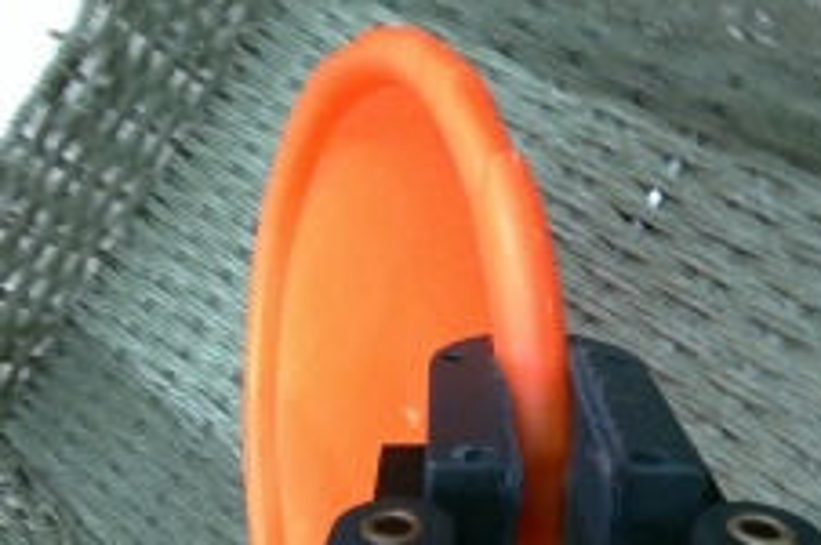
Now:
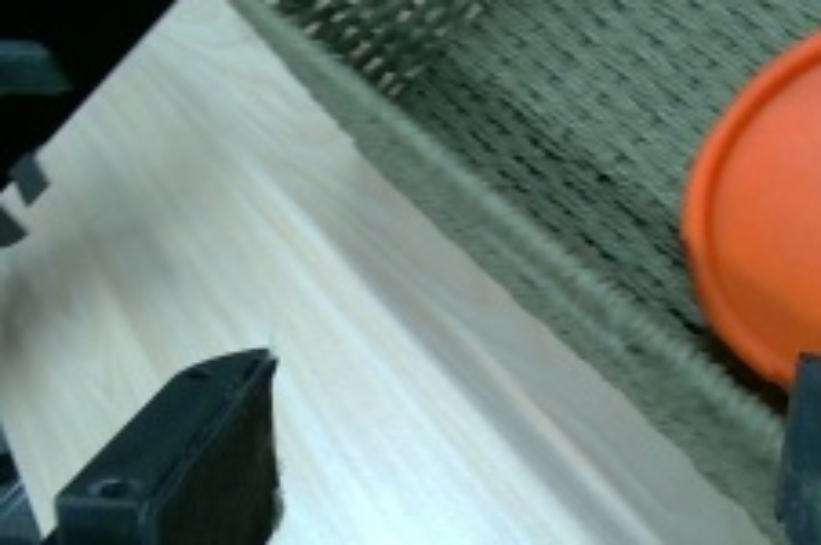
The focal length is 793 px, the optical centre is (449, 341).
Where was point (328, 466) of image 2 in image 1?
out of view
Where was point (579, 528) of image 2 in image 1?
out of view
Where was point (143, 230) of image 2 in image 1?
out of view
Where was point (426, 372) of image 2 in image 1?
out of view
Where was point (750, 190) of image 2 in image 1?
hidden
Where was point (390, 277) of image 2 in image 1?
out of view
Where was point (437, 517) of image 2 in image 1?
out of view
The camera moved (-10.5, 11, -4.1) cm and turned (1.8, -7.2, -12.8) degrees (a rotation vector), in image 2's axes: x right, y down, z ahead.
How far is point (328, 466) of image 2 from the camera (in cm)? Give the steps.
In image 1: out of view, so can't triangulate
Depth ≈ 33.0 cm
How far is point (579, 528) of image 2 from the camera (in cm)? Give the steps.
In image 1: out of view, so can't triangulate
Depth ≈ 27.1 cm
